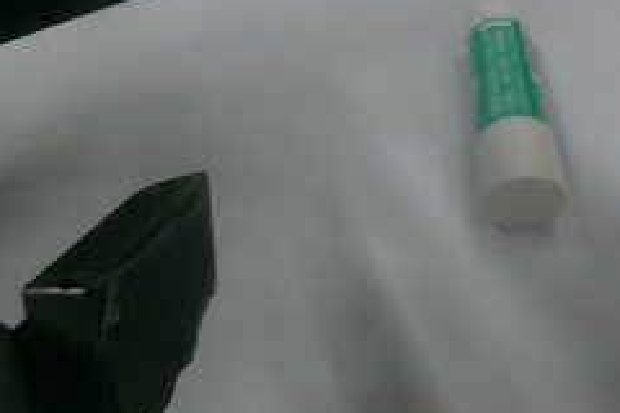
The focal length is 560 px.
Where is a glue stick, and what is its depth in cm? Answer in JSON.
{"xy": [507, 112], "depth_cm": 18.0}
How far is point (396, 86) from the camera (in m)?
0.23
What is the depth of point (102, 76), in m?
0.27
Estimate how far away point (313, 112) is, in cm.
23.1
